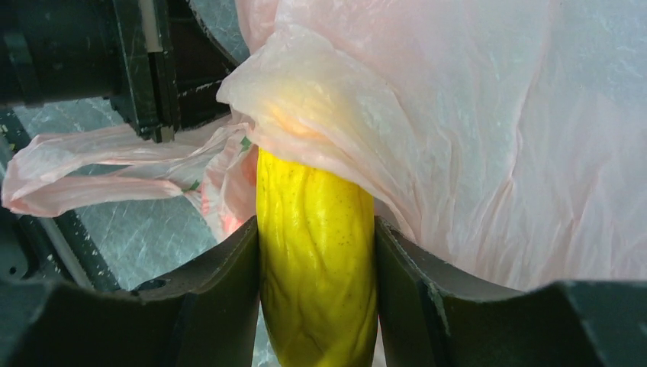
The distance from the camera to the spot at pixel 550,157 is 21 cm.
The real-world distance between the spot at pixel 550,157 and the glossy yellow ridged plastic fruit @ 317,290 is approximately 19 cm.
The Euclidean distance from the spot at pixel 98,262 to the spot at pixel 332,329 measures 25 cm.
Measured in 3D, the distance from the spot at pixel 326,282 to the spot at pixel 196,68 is 16 cm.
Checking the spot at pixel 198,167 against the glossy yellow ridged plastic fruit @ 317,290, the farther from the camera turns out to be the spot at pixel 198,167.
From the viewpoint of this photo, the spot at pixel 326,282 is 11 cm away.
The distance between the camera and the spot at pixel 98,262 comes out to 27 cm.
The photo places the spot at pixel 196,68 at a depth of 20 cm.
